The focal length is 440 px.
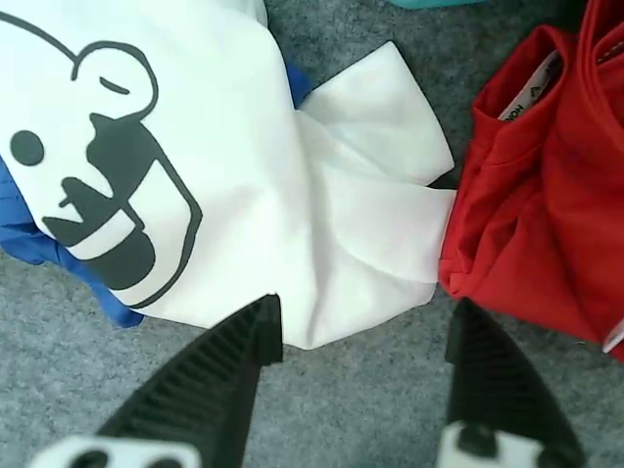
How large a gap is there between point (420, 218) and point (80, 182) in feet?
0.458

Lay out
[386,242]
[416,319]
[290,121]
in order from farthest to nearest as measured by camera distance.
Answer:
[416,319]
[386,242]
[290,121]

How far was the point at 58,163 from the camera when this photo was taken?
5.57 inches

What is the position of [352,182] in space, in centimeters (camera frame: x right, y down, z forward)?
(1.7, -2.2, 18.9)

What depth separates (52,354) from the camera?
0.242 m

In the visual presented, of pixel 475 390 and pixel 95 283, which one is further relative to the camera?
pixel 95 283

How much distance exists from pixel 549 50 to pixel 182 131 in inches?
6.47

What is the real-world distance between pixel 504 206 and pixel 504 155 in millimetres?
27

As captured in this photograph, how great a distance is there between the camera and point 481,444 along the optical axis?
75 millimetres

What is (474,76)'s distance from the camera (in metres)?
0.210

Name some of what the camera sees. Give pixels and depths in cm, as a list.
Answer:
- blue shirt (27, 235): 19.4 cm
- white shirt (244, 175): 15.9 cm

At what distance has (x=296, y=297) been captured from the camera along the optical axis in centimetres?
18.3

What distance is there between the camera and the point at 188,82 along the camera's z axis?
151 mm

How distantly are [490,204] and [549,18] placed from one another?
0.091 meters

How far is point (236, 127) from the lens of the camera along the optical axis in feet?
0.513

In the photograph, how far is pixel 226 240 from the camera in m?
0.171

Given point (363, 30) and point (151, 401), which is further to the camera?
point (363, 30)

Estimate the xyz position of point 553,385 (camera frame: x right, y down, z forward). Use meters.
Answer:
(0.135, 0.085, 0.248)
